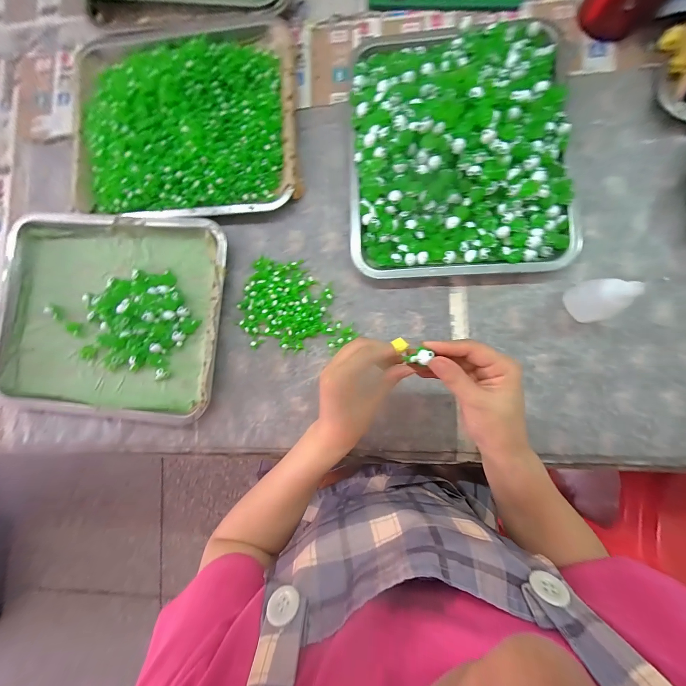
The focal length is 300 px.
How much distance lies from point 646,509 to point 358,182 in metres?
0.839

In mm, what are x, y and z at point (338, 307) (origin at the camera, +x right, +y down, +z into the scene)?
(-5, -46, 376)

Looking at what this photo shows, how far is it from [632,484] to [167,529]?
145.7 cm

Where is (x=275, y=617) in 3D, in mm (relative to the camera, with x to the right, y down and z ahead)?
(-47, 192, 207)

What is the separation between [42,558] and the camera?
1.205 metres

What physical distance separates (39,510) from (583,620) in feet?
5.976

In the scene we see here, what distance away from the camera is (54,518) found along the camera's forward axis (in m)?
1.206

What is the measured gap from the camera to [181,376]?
0.392 metres

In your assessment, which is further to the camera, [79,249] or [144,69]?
[79,249]

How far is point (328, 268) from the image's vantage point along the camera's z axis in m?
0.383

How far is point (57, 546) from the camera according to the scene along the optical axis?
119.9 cm

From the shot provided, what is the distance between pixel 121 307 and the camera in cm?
37.9

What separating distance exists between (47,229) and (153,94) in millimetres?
232

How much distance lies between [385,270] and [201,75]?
0.337m

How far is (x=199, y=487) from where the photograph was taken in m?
1.144

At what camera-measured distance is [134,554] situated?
1137 millimetres

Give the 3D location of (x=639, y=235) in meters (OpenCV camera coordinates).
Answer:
(0.343, -0.125, 0.342)

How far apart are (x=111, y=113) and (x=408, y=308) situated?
17.55 inches

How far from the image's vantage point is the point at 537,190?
31.8 cm

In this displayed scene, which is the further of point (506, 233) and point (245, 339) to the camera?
point (245, 339)
